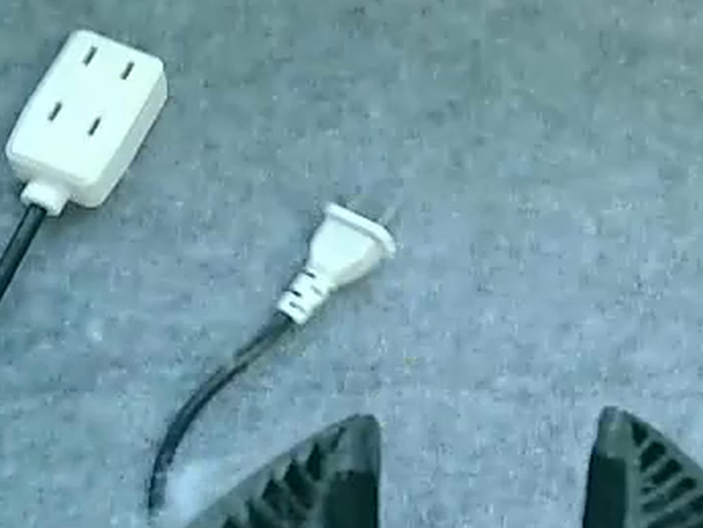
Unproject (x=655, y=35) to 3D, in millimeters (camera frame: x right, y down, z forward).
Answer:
(119, -90, 351)

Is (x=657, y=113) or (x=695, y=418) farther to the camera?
(x=657, y=113)

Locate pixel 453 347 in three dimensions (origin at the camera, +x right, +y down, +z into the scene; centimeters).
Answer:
(3.2, 2.7, 29.1)

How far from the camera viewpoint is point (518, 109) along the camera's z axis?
329mm

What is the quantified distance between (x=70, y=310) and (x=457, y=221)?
0.405 feet

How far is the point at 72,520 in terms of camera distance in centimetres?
25.8

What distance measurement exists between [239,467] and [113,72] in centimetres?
12.5

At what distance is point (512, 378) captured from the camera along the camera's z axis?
290mm

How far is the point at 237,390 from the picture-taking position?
0.277 m

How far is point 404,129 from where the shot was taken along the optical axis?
0.319 metres

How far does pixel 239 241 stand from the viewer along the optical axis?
0.966 feet

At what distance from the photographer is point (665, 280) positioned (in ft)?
1.018

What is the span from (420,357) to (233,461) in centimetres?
6.4

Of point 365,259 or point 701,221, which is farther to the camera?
point 701,221

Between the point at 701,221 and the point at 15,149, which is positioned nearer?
the point at 15,149

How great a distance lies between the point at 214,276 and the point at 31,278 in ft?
0.169

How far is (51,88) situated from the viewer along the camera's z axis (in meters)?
0.286
